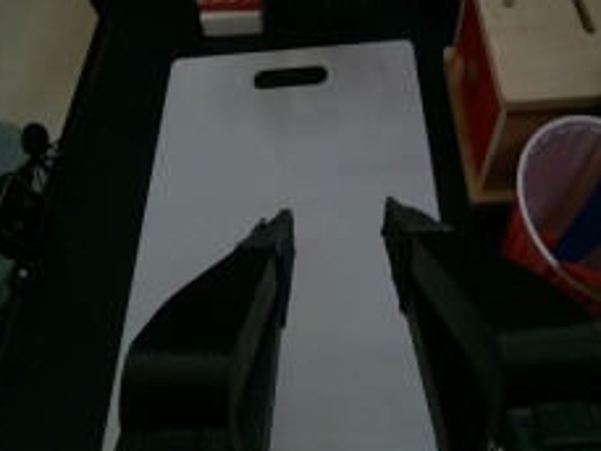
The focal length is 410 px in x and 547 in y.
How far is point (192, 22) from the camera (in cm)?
51.0
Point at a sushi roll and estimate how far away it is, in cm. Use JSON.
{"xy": [229, 9], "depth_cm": 47.5}
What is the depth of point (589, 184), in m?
0.282
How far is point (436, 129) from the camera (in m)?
0.399
